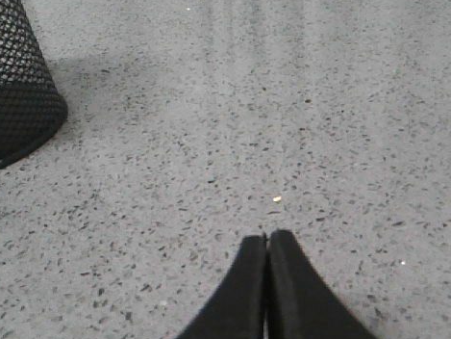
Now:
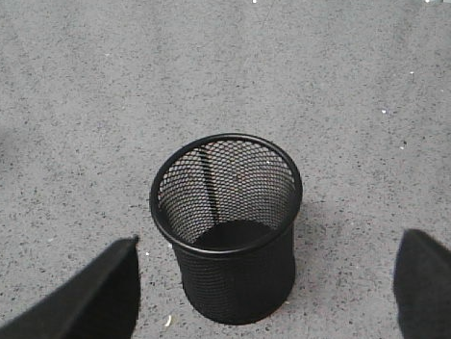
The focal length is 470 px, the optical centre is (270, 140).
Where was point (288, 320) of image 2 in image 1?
[56, 152]
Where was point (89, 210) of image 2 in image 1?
out of view
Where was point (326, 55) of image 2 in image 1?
out of view
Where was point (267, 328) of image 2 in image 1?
[23, 168]
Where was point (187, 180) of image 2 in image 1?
out of view
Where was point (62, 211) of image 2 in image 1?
out of view
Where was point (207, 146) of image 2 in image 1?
out of view
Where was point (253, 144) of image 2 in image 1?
out of view
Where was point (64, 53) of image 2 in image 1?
out of view
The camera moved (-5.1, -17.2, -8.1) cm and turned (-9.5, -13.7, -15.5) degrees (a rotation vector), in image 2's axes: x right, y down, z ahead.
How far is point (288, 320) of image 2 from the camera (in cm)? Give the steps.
Same point in image 1: (56, 152)
Lens distortion: small
Corrected for the turn = (56, 152) rotated by (9.5, 13.7, 15.5) degrees = (191, 36)
Shift in y = 36 - 320 = -284 px
Pixels from centre = 36 - 140 = -104 px
Depth = (focal length * move down - pixels from centre * move ahead) / shift = (470 * (-17.2) - (-104) * (-8.1)) / (-284) = (-8084 - 842.4) / (-284) = -8926.4 / (-284) = 31.4 cm
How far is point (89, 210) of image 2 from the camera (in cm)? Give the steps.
Same point in image 1: out of view, so can't triangulate
Estimated depth: about 38.4 cm
